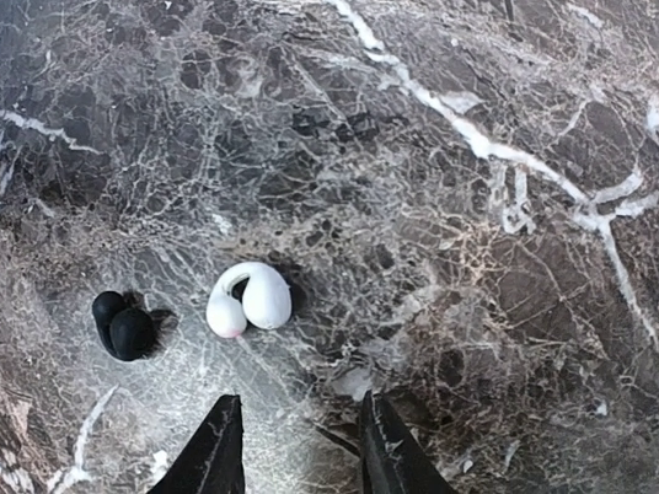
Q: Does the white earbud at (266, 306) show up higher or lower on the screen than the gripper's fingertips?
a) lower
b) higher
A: b) higher
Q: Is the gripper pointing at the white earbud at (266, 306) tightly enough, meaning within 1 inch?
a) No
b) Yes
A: b) Yes
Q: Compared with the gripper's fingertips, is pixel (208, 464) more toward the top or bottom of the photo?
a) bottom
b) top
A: a) bottom
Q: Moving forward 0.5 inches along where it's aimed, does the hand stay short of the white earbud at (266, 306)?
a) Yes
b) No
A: a) Yes
